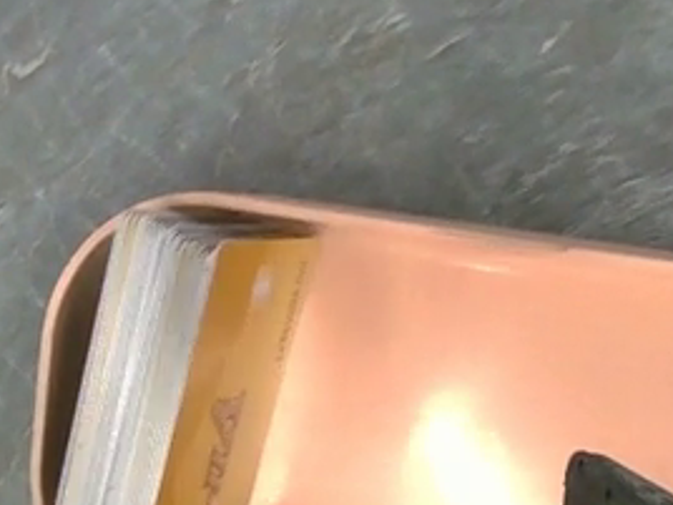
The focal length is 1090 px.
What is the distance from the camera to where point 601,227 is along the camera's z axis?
0.803ft

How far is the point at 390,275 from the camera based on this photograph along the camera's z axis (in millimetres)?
252

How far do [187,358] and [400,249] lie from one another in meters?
0.064

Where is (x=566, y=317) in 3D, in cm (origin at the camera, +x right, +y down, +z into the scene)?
(5.0, 1.5, 24.3)

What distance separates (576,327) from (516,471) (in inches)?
1.41

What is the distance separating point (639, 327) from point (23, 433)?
0.524 ft

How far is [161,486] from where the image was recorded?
0.212m

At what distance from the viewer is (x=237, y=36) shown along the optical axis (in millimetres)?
264

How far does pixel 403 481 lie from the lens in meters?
0.255

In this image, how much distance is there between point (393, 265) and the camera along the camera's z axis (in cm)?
25.2

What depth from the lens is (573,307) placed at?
24.2 centimetres

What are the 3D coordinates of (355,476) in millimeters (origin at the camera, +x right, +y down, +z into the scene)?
(4, 54, 258)

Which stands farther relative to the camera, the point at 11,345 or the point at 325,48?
the point at 11,345

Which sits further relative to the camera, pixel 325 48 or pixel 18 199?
pixel 18 199

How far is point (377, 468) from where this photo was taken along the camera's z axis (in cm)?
25.6

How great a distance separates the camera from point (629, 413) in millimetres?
241

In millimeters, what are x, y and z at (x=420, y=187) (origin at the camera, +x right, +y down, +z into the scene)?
(19, -15, 255)

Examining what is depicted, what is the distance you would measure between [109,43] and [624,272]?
13.5 centimetres

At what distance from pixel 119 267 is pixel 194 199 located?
0.026 metres

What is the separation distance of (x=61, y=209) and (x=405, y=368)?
0.098 meters
